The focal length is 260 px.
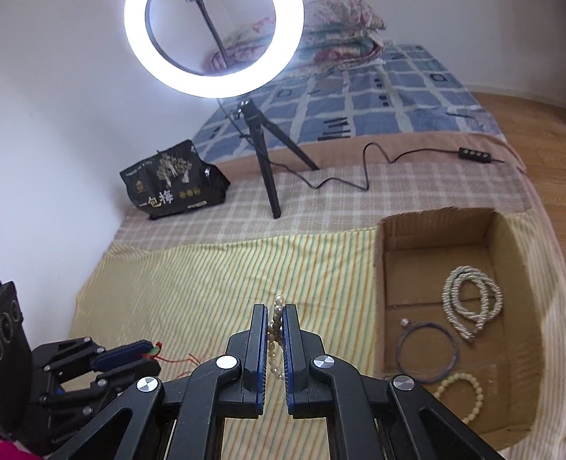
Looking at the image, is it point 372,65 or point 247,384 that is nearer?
point 247,384

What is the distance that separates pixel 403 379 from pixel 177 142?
3.217 feet

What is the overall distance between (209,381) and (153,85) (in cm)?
97.1

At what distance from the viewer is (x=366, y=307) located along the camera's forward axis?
28.9 cm

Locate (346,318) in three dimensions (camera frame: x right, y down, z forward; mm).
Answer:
(76, 105, 288)

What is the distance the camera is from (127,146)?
65.8 cm

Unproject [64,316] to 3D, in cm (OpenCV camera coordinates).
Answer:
(-54.7, 20.7, 44.5)

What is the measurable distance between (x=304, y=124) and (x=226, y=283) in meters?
0.485

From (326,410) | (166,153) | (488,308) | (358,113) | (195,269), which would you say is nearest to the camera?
(326,410)

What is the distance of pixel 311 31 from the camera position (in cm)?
78.1

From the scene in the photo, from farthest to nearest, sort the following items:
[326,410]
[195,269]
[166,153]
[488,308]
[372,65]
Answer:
[372,65] > [166,153] > [195,269] > [488,308] > [326,410]

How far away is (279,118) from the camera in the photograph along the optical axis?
73.8 cm

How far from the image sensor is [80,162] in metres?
0.513

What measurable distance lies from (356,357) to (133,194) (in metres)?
0.570

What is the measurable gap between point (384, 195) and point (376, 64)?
2.685 ft

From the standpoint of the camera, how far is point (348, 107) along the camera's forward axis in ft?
2.182

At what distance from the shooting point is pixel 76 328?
436 mm

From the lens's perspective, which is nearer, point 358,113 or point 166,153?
point 166,153

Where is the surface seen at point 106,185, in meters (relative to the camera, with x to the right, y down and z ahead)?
(-0.494, -0.134, 0.596)

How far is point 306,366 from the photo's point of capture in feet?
0.236

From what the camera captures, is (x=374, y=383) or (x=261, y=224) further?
(x=261, y=224)

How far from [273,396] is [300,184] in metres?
0.357

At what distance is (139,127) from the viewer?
2.286 feet
